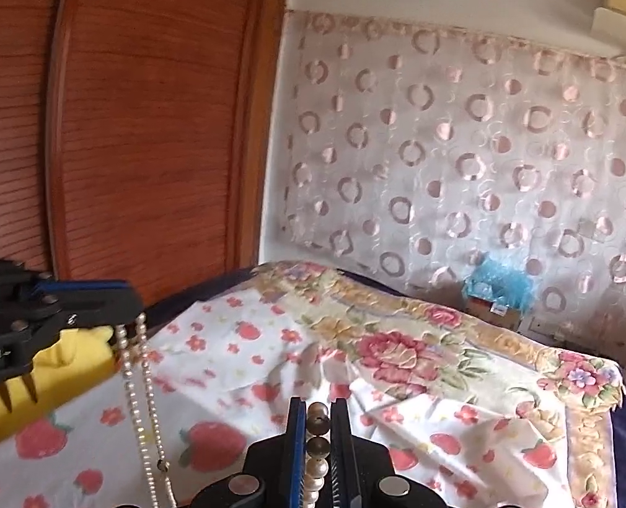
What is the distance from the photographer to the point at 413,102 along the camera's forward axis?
1891 mm

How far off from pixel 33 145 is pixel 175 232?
1.825 ft

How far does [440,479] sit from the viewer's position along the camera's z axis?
63.6 centimetres

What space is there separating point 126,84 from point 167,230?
474 mm

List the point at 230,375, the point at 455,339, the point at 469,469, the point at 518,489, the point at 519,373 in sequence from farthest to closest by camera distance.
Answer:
the point at 455,339 > the point at 519,373 > the point at 230,375 > the point at 469,469 > the point at 518,489

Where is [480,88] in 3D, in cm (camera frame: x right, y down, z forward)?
(83.7, -88.4, 170.4)

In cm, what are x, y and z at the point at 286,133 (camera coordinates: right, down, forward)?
(-16.1, -75.1, 228.5)

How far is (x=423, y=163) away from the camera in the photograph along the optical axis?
6.379 feet

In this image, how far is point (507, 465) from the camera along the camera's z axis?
623 millimetres

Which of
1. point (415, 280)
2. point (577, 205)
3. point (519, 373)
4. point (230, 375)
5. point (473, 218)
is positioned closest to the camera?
point (230, 375)

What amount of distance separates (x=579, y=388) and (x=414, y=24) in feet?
6.22

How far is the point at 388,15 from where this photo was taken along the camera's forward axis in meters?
1.84

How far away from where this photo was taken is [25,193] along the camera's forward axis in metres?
0.71

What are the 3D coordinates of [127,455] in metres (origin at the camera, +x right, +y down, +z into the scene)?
(-0.213, 0.218, 0.350)

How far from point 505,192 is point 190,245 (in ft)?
4.99

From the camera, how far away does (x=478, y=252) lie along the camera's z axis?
1.92 m

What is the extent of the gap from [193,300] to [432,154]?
56.13 inches

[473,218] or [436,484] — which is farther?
[473,218]

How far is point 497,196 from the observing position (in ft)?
5.92

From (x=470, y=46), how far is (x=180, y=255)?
1.72m

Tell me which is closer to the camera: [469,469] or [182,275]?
[469,469]

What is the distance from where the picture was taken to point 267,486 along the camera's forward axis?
0.07 meters

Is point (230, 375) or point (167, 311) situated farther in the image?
point (167, 311)
